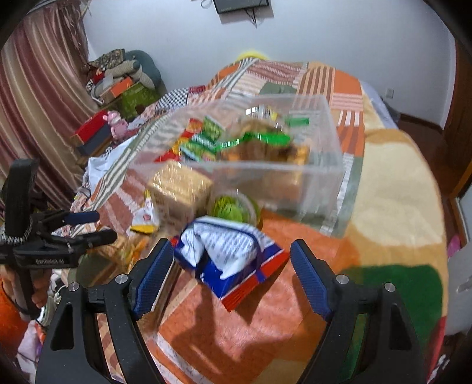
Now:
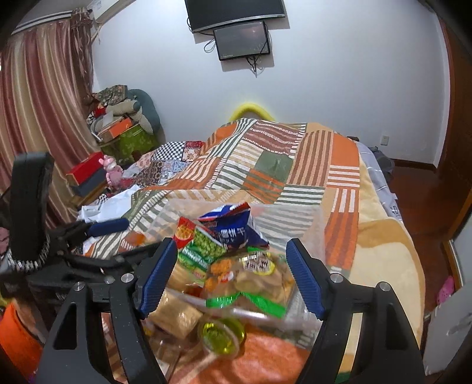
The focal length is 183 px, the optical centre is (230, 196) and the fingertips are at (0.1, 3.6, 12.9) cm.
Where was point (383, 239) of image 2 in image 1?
[390, 140]
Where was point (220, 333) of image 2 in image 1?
[234, 205]
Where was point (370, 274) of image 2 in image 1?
[383, 165]
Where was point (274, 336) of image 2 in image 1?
[293, 221]
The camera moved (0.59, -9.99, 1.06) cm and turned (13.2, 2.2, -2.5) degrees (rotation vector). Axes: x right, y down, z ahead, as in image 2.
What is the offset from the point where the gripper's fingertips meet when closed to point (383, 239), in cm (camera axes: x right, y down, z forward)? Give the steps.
Same point in image 1: (390, 140)
Lens distortion: too large to triangulate
Depth ≈ 21.1 cm
Right of the camera ≈ 24.8 cm
Down from the camera ≈ 6.9 cm
From the fingertips = (right, down, depth) - fingertips = (24.8, 6.9, 21.1) - (0.1, 3.6, 12.9) = (24.7, 3.3, 8.2) cm
Between the fingers? no
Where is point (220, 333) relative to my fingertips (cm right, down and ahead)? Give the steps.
Same point in image 1: (234, 205)
Lens distortion: too large to triangulate
Depth ≈ 15.5 cm
Right of the camera ≈ -1.0 cm
Down from the camera ≈ 14.8 cm
From the fingertips = (right, down, depth) - fingertips = (-1.0, 14.8, 15.5) - (0.1, 3.6, 12.9) = (-1.1, 11.2, 2.6) cm
Between the fingers? no
